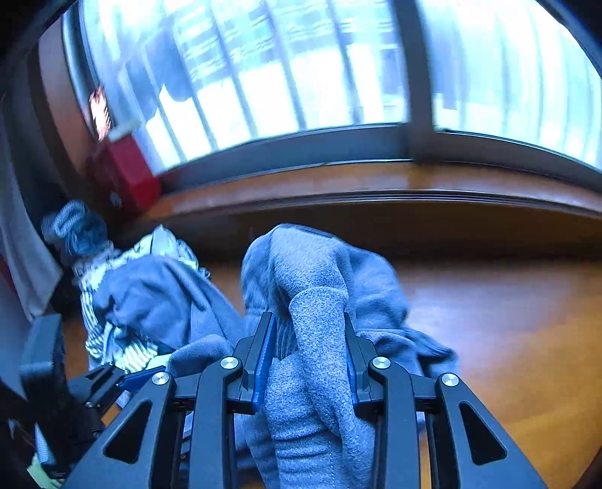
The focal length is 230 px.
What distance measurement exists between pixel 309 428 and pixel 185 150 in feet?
2.050

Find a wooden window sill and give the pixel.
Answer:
[375,181]

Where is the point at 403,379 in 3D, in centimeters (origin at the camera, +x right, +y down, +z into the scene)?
(3.2, 4.1, 6.1)

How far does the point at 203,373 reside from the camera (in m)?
0.065

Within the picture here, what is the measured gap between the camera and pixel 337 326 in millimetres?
89

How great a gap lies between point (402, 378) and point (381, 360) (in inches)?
0.44

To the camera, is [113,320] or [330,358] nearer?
[330,358]

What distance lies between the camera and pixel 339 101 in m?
0.368

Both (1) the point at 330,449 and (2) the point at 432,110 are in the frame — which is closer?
(1) the point at 330,449

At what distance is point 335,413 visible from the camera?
6.2cm

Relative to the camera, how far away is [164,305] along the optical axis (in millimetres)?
251

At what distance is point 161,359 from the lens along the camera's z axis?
0.239 metres

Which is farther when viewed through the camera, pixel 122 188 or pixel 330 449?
pixel 122 188

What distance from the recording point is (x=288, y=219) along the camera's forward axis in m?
0.291

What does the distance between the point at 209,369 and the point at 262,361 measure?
0.065ft

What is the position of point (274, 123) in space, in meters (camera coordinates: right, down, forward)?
(-0.057, -0.269, 0.427)

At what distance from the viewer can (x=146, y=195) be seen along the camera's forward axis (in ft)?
1.383

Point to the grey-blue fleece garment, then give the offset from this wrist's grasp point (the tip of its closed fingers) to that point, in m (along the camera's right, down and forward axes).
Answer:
(320, 300), offset (0.006, -0.016, -0.033)

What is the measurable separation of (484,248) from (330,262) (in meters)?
0.280

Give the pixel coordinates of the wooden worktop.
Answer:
(507, 319)
